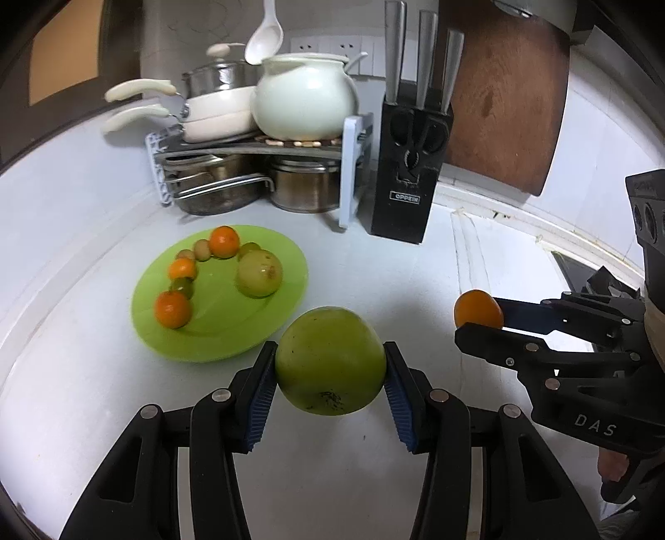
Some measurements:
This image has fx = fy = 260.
1. How far away does the black knife block sit from the point where this was shot in inches?
11.8 inches.
2. Who's closer to the camera, the pot rack or the white teapot?
The white teapot.
3. Is the breadth of the large green fruit smaller than 1 inch?
No.
4. Work out how far the wooden board is from the camera's viewpoint. [inches]
10.8 inches.
5. When you look at this photo, can you tell me which of the two, the orange or the large green fruit, is positioned farther away from the camera that took it?
The orange.
